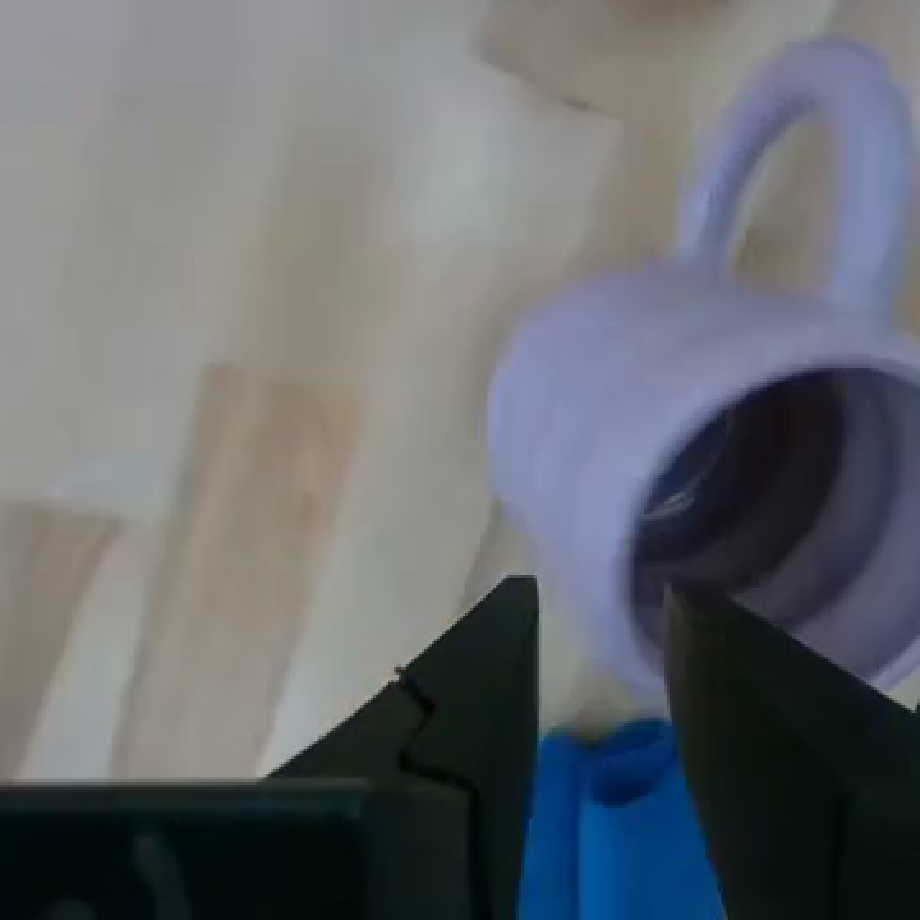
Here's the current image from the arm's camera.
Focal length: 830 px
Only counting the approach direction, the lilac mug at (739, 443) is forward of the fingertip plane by 13.4 centimeters.
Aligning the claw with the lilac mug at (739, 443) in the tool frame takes 5.1 centimeters to the right and 2.0 centimeters down.
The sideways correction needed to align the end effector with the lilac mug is 5.1 centimeters to the right.
